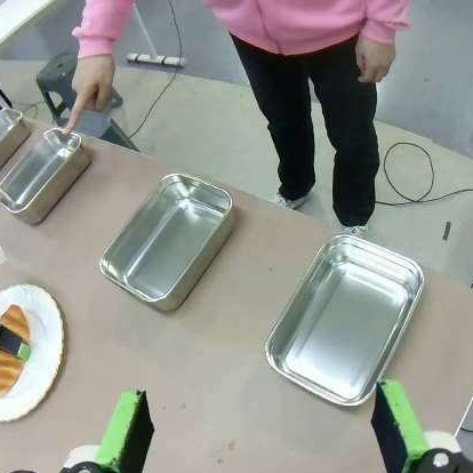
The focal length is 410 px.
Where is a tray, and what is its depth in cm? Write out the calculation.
Location: (335, 337)
Endpoints: (297, 290), (396, 345)
Apparent size = √((396 - 297)² + (345 - 290)²) = 113 px
Actual size ≈ 13.5 cm
Depth = focal length · actual size / apparent size = 410 · 13.5 / 113 = 49.0 cm
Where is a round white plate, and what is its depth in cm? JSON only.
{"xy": [40, 309], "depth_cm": 59.4}
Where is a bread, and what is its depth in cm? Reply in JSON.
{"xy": [5, 368], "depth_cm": 53.7}
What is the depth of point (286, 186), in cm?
151.2
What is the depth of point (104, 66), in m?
0.633
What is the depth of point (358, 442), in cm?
42.9
